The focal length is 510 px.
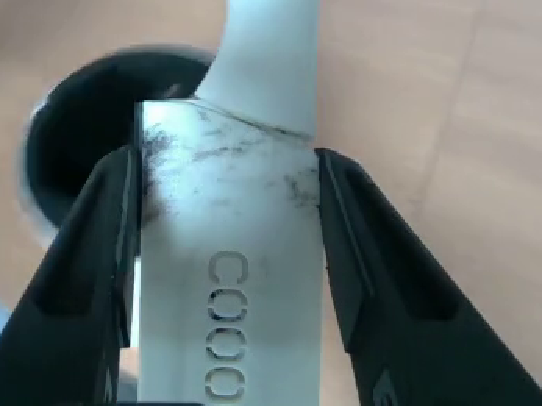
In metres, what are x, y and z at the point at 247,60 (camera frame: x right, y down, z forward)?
(-0.006, -0.035, 0.123)

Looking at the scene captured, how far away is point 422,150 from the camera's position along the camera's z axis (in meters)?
0.547

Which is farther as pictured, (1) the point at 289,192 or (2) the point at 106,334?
(1) the point at 289,192

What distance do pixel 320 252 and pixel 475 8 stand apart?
0.617 m

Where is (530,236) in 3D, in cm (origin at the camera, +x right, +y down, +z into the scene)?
(23.2, 3.0, 50.5)

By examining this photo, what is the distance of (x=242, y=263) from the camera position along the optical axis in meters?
0.120

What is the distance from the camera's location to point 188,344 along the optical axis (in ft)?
0.394

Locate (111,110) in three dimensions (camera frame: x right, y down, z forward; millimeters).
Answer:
(-100, -58, 306)

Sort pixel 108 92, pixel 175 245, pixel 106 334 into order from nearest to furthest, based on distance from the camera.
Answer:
1. pixel 106 334
2. pixel 175 245
3. pixel 108 92

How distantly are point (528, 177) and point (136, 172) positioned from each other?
504 mm

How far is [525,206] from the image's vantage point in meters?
0.520

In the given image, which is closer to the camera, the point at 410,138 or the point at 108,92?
the point at 108,92

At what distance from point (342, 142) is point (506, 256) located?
18.2 centimetres

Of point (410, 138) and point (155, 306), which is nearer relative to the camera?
point (155, 306)

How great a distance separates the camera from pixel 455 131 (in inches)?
21.99

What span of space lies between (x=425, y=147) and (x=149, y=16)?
0.374m

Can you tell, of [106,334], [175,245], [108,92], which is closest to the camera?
[106,334]

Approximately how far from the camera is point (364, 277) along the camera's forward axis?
0.311ft

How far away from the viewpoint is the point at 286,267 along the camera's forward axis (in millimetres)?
123

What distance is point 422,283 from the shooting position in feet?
0.310

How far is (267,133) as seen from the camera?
0.401 feet

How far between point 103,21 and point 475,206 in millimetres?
488

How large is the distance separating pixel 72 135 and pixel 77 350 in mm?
250
